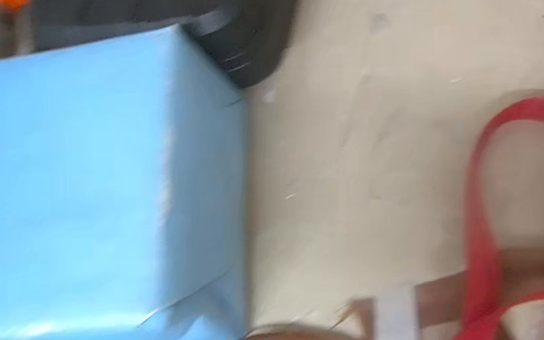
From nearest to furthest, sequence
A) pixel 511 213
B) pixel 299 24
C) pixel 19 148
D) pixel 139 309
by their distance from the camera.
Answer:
pixel 139 309, pixel 511 213, pixel 19 148, pixel 299 24

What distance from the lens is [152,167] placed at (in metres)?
0.21

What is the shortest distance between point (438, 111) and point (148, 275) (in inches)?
6.85

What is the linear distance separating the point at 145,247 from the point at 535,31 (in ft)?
0.80

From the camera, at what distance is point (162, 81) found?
229 mm

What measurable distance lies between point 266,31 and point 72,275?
0.494ft

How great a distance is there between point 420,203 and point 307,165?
0.07m

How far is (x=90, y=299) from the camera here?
8.05 inches

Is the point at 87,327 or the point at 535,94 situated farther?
the point at 535,94

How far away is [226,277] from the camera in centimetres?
23.6

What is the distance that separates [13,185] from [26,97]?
0.139 ft

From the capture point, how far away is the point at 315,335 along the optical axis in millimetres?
242

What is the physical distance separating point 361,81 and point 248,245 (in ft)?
0.38

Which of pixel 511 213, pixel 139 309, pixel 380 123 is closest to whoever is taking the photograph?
pixel 139 309

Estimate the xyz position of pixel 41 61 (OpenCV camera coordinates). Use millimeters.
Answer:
(-108, -50, 258)

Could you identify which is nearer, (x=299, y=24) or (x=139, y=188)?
(x=139, y=188)

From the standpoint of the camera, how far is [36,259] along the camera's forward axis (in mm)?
220

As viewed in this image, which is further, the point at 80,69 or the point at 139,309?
the point at 80,69

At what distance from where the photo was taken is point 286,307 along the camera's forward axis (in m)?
0.25

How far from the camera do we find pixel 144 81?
23.2cm

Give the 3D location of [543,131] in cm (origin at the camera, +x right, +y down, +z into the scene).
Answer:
(15.5, -2.1, 22.8)

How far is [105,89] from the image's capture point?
23.8 cm

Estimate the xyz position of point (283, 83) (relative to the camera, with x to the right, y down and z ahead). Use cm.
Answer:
(1.0, -5.3, 30.2)
